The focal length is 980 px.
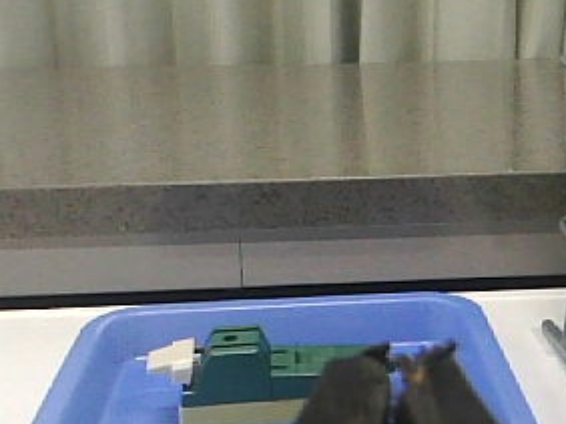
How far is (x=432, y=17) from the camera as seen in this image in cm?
125.0

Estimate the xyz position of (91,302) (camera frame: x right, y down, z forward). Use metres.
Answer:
(-0.145, 0.069, 0.774)

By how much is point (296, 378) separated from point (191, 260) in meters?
0.22

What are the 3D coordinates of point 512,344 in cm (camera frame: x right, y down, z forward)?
(15.7, 9.1, 66.4)

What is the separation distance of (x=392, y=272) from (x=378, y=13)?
0.58m

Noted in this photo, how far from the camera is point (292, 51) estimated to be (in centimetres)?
128.7

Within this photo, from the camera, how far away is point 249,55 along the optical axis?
4.206ft

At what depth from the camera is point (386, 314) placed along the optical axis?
667 millimetres

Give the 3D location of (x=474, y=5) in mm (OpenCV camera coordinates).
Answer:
(244, -264, 1236)

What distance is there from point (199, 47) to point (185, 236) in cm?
58.2

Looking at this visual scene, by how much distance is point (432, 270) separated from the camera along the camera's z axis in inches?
29.92

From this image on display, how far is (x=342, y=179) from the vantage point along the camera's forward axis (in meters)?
0.73

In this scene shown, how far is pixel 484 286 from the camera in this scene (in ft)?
2.50

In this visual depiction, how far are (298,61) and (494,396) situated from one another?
81.4 centimetres

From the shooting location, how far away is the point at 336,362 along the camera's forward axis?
11.7 centimetres

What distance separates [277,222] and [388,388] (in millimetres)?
634

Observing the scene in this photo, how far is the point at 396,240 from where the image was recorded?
750mm
